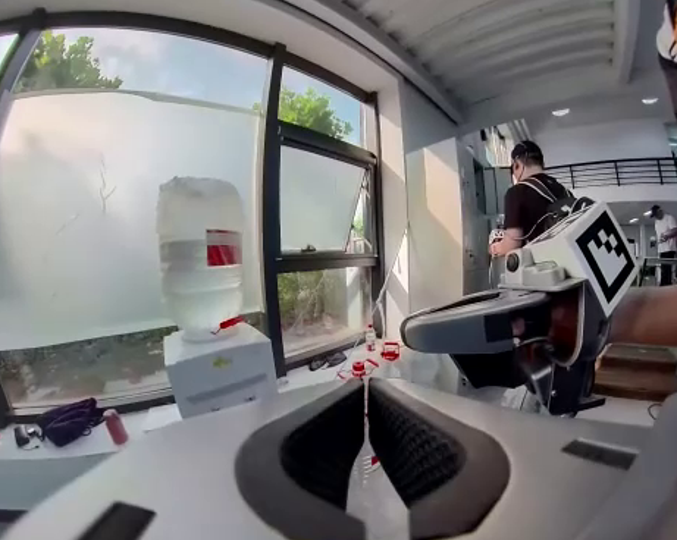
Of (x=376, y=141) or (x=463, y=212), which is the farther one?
(x=376, y=141)

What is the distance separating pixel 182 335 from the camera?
63.0 cm

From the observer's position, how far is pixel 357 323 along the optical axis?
75.95 inches

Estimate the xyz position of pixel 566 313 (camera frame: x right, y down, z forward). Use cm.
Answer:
(15.9, 3.2, 10.9)

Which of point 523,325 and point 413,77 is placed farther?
point 413,77

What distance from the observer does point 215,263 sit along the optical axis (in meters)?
0.598

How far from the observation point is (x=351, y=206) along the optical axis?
70.13 inches

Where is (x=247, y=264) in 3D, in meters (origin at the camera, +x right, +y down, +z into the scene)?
(-0.531, -0.029, 1.266)

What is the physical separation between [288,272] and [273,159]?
27.54 inches

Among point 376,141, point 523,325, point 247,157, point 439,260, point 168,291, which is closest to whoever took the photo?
point 523,325

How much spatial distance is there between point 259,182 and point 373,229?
982 mm

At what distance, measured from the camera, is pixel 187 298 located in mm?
565

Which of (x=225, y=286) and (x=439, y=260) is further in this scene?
(x=439, y=260)

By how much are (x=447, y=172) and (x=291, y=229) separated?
1.123m

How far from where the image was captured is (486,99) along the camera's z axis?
6.248 ft

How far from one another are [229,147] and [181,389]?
1.262 meters

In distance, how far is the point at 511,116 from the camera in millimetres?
1737

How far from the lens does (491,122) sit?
1.948 metres

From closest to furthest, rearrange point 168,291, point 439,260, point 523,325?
point 523,325, point 168,291, point 439,260

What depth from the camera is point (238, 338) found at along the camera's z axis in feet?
2.188

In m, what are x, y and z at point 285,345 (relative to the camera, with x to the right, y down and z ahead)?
(-0.370, 0.521, 1.490)

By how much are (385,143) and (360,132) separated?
27.7 centimetres

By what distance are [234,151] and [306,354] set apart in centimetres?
136.9
